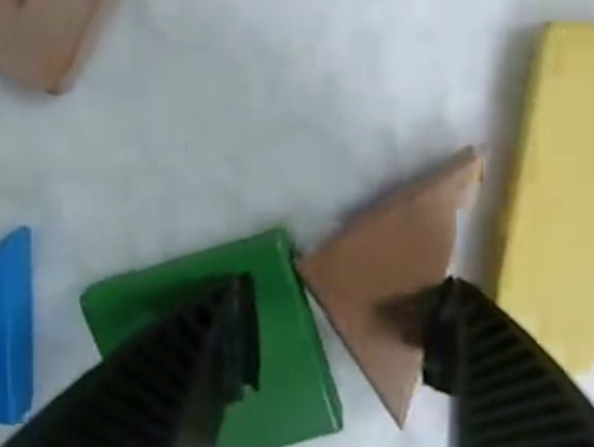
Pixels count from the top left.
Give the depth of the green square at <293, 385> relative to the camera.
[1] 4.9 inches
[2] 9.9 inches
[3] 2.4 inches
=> [1] 4.9 inches
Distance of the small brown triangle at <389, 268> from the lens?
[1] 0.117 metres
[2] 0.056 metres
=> [1] 0.117 metres
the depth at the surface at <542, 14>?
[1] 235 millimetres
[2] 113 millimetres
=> [2] 113 millimetres
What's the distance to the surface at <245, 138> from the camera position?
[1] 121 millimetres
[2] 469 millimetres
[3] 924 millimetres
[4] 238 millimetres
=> [1] 121 millimetres
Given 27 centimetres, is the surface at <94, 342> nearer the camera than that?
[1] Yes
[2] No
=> [1] Yes
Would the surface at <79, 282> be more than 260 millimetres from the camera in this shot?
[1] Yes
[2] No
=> [2] No
